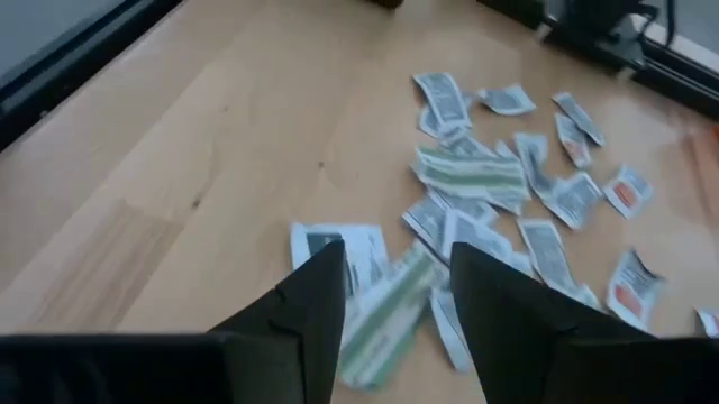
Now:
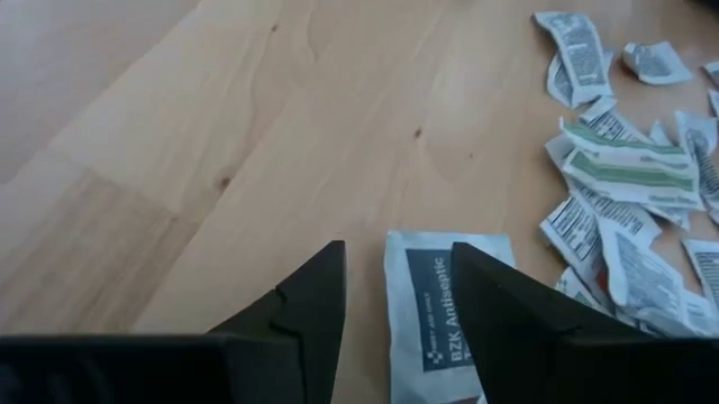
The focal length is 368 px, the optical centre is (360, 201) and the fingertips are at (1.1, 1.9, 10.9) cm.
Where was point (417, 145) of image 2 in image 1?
[320, 171]
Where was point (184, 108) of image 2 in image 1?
[173, 160]
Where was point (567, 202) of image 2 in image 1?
[424, 200]
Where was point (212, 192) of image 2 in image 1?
[189, 210]
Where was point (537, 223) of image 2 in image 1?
[400, 215]
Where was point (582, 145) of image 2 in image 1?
[437, 162]
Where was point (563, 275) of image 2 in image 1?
[413, 244]
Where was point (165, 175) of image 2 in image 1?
[163, 200]
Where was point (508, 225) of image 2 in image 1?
[381, 216]
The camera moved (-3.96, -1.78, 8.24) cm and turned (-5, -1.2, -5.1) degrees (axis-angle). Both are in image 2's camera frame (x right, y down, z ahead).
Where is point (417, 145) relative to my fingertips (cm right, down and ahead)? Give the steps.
In image 1: (320, 171)
Lens distortion: small
Corrected for the turn = (320, 171) rotated by (5, 1.2, 5.1) degrees = (332, 135)
Disparity in x = 332 − 417 = -85 px
Pixels from centre = 332 − 360 = -28 px
Depth = (focal length × move right − pixels from centre × move ahead) / disparity = (368 × (-3.96) − (-28) × 8.24) / (-85) = (-1457.28 − (-230.72)) / (-85) = -1226.56 / (-85) = 14.4 cm
Right of the camera = (x − centre x) × depth / focal length = (417 − 360) × 14.4 / 368 = 2.2 cm
Down from the camera = (y − centre y) × depth / focal length = (145 − 201) × 14.4 / 368 = -2.2 cm
Offset = (right, down, depth) − fingertips = (2.2, -2.2, 14.4) − (1.1, 1.9, 10.9) = (1.1, -4.1, 3.5) cm
Between the fingers? no
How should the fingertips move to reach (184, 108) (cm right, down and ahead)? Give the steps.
In image 1: (173, 160)
Lens distortion: small
Corrected for the turn = (173, 160) rotated by (5, 1.2, 5.1) degrees = (186, 111)
Disparity in y = 111 − 108 = 3 px, too small to triangulate
Depth by eye ≈ 11.5 cm
Right of the camera = (x − centre x) × depth / focal length = (184 − 360) × 11.5 / 368 = -5.5 cm
Down from the camera = (y − centre y) × depth / focal length = (108 − 201) × 11.5 / 368 = -2.9 cm
Offset = (right, down, depth) − fingertips = (-5.5, -2.9, 11.5) − (1.1, 1.9, 10.9) = (-6.6, -4.8, 0.6) cm
Between the fingers? no
